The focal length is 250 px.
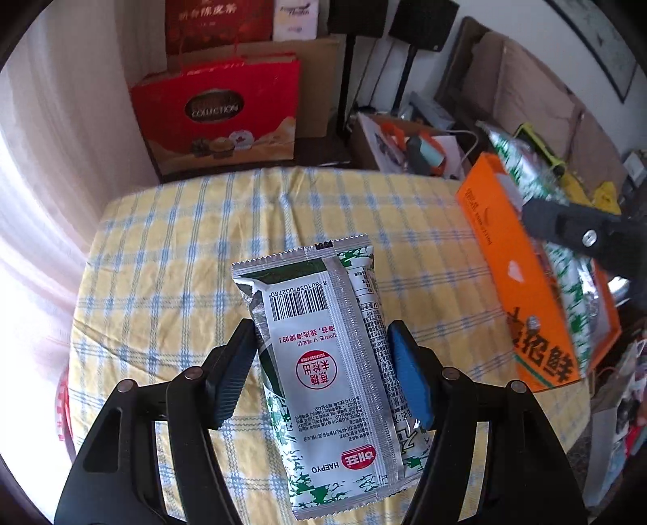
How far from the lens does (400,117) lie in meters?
0.671

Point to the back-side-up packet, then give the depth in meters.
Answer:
(323, 363), 0.099 meters

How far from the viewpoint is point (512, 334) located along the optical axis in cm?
18.4

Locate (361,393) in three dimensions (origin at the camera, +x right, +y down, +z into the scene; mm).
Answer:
(17, 56, 93)

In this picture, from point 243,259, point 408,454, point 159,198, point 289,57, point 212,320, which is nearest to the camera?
point 408,454

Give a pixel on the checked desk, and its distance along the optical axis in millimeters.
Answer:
(170, 258), 190 millimeters

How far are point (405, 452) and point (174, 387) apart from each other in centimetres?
9.8

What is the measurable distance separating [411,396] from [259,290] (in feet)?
0.261

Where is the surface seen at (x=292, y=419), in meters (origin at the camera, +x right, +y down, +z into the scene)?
(-0.012, 0.066, 0.089)

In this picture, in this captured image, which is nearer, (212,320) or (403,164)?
(212,320)

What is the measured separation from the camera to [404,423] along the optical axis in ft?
0.289

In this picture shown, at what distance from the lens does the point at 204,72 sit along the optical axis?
0.992 ft

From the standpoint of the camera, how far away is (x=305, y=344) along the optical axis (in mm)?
102

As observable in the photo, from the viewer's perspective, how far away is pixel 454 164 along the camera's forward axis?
2.016ft

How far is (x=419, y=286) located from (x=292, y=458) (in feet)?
0.551

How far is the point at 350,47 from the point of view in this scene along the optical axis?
503 millimetres

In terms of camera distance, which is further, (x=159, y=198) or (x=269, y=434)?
(x=159, y=198)

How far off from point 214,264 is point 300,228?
3.17 inches

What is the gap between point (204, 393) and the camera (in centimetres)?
6.6
